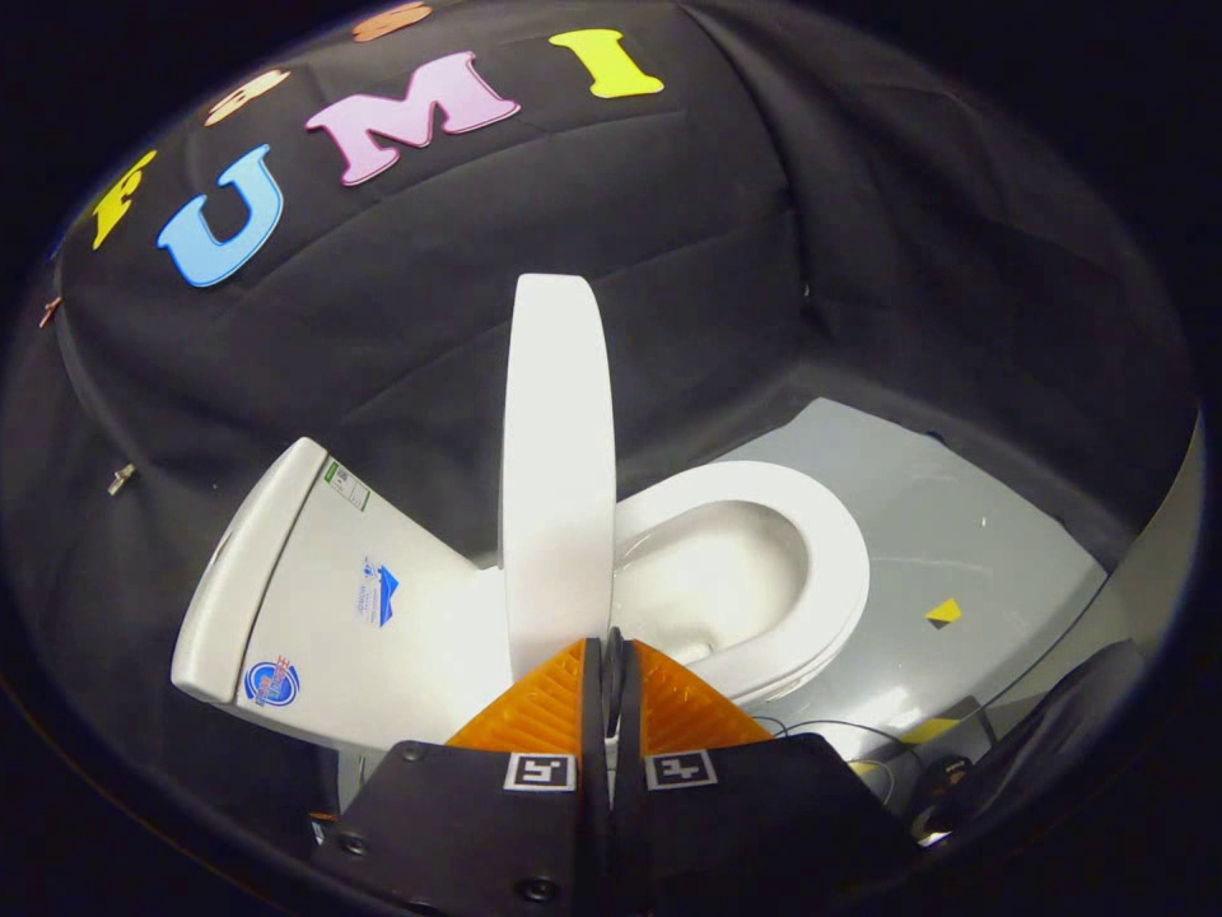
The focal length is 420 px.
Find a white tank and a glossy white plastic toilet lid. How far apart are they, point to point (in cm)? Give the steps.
White tank: at (316, 600), depth ≈ 27.3 cm
Glossy white plastic toilet lid: at (556, 470), depth ≈ 12.7 cm
Offset across the image ≈ 25.9 cm
Depth offset = 27.3 - 12.7 = 14.6 cm
Distance = sqrt(offset across the image^2 + depth offset^2) = sqrt(25.9^2 + 14.6^2) = 29.7 cm
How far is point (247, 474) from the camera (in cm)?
71.2
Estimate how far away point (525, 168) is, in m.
0.530
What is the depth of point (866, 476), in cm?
82.1
